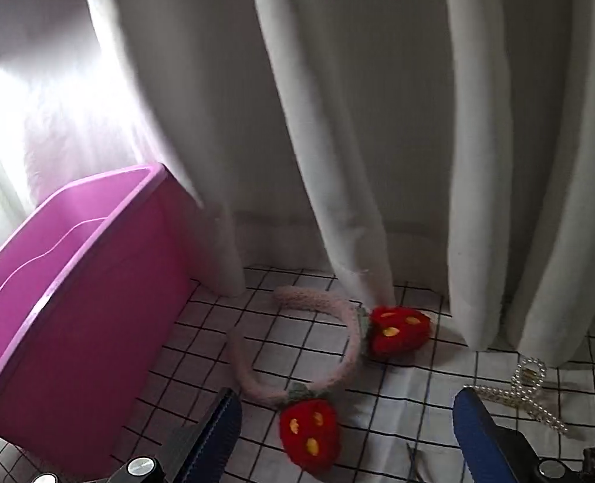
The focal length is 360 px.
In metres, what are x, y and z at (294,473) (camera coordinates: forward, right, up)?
(0.272, -0.008, -0.203)

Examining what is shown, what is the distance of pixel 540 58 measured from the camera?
0.693 ft

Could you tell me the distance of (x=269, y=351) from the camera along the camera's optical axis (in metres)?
0.388

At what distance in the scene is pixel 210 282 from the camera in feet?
1.556

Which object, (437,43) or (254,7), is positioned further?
(254,7)

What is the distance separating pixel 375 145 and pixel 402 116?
0.045 m

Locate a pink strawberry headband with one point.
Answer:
[311, 374]

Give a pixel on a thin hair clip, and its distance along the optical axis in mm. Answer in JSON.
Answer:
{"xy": [418, 476], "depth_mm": 245}

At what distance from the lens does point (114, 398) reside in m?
0.331

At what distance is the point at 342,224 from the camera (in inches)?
13.27

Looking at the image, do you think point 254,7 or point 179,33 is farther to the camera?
point 179,33

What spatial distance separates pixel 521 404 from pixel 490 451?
0.277 meters

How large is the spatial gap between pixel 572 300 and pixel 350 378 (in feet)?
0.713

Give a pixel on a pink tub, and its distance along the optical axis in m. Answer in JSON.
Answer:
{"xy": [70, 286], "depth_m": 0.265}

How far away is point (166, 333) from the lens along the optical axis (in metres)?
0.437

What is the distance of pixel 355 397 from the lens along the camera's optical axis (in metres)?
0.322

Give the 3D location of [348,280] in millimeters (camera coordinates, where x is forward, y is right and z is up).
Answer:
(387, 55, -42)

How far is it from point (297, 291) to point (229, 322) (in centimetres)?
9.7

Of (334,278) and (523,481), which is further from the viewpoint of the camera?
(334,278)

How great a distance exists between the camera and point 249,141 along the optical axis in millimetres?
399
